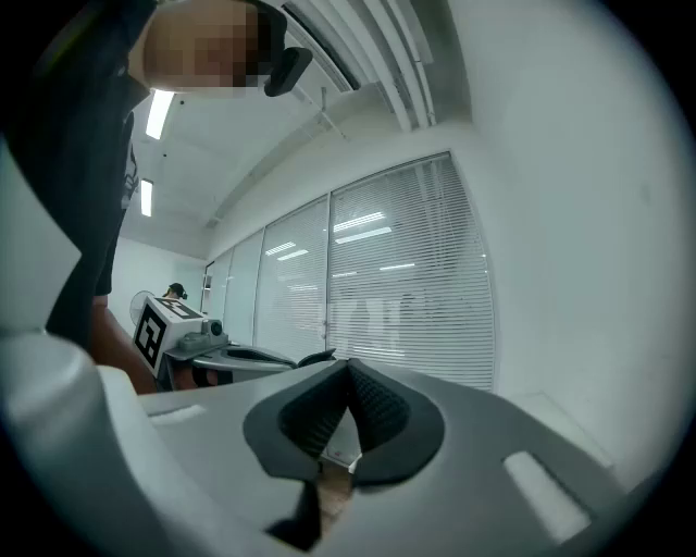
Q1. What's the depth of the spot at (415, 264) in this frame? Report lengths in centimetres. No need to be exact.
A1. 101 cm

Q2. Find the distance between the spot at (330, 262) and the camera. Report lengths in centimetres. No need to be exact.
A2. 137 cm

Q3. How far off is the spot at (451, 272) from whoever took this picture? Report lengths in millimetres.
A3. 889 mm

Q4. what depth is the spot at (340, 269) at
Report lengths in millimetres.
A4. 1299 mm

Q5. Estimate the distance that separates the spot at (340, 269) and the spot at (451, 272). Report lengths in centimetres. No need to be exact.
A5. 79 cm

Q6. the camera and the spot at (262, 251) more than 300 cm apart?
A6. no

